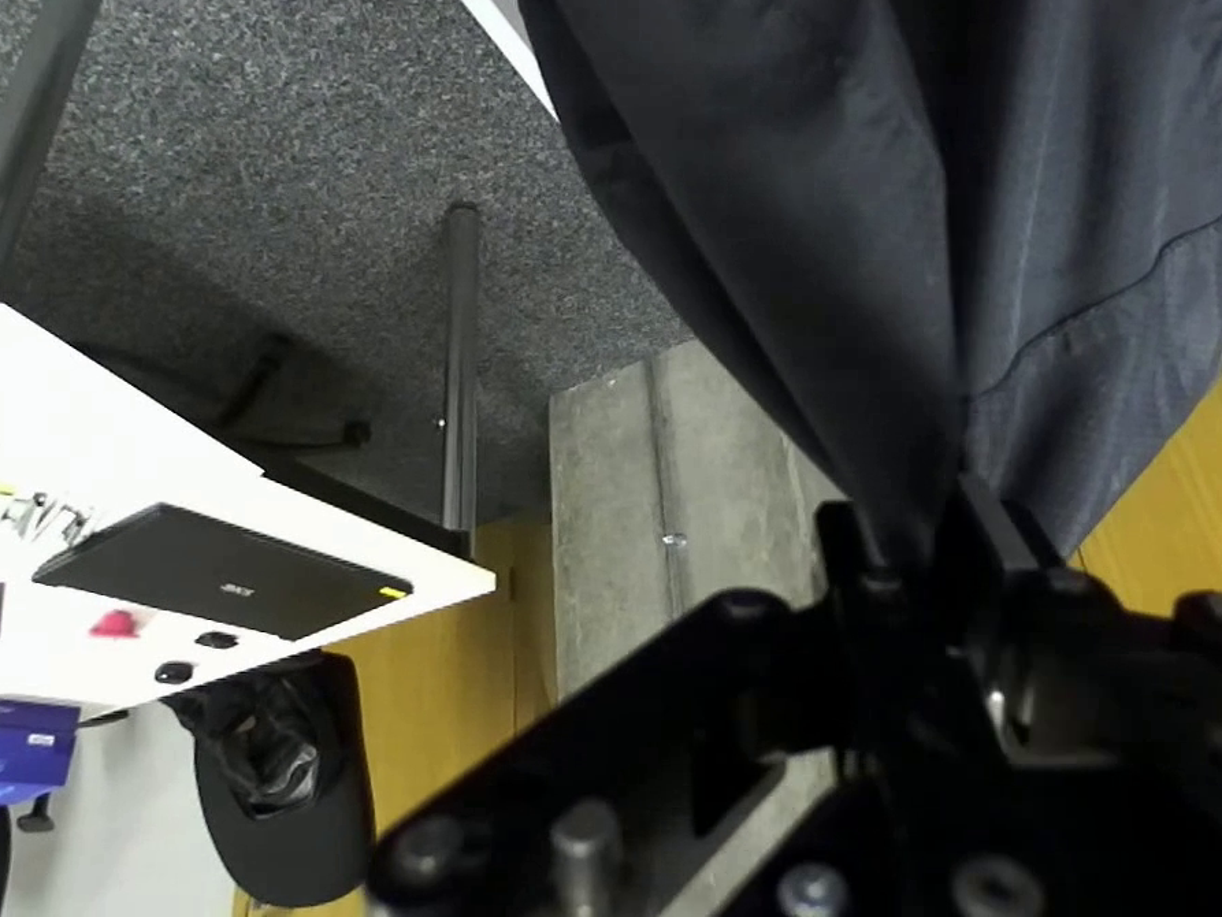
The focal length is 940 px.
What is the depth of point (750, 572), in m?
1.839
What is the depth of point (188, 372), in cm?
200.4
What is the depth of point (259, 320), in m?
1.886
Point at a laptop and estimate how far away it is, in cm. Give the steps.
Location: (179, 563)
Endpoints: (85, 540), (378, 606)
Span in pixels = √((378 − 85)² + (606 − 540)²) = 300 px
Actual span ≈ 36.3 cm
Distance from the camera = focal length × actual span ÷ span in pixels = 940 × 36.3 ÷ 300 = 113.7 cm
